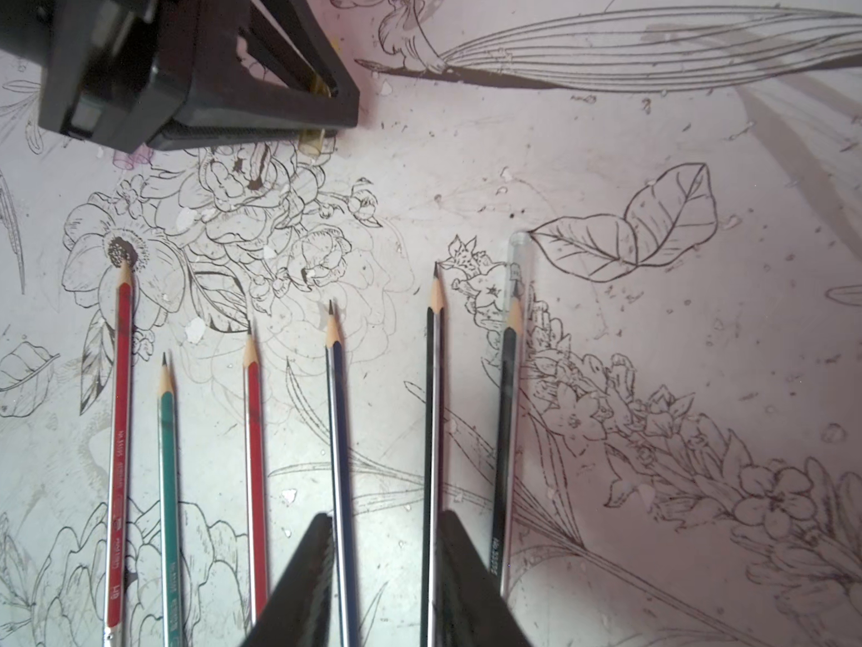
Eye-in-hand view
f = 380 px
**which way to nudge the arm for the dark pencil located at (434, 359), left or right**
right

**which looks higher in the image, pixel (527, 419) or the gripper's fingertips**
pixel (527, 419)

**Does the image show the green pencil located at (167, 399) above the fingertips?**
yes

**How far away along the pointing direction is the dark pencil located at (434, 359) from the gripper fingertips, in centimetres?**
6.7

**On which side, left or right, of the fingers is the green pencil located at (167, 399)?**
left

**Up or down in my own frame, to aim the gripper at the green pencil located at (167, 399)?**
down

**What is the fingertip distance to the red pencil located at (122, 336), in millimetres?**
170

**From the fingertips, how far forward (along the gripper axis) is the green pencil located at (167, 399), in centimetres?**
8.2

